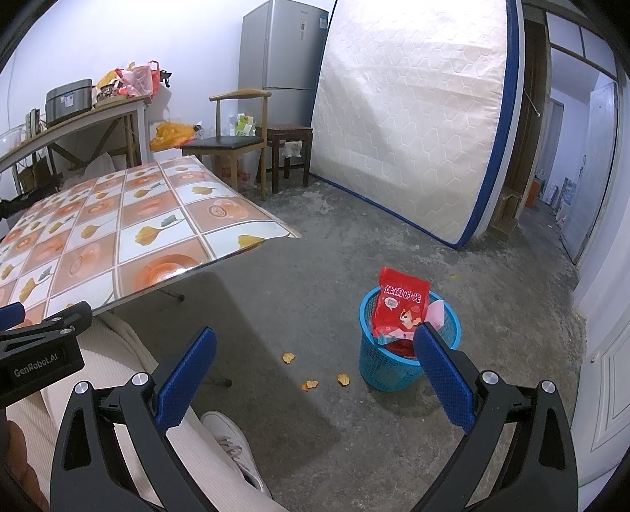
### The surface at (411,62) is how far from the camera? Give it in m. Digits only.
1.05

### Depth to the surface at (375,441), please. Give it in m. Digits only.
0.45

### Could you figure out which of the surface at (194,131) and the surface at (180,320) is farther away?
surface at (194,131)

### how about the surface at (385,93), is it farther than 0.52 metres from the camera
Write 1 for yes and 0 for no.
1

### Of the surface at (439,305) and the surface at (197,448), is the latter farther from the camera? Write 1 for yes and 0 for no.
0

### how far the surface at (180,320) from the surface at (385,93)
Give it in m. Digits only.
1.63

